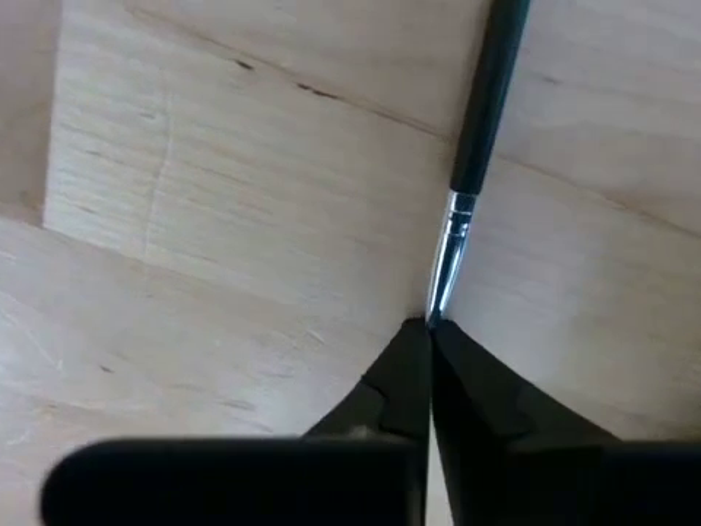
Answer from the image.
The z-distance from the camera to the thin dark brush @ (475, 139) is 9cm.
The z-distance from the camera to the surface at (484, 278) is 10cm.
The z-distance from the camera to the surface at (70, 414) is 12cm.
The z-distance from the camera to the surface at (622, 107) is 8cm.
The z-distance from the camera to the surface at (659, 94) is 8cm.
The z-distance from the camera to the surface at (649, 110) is 8cm.
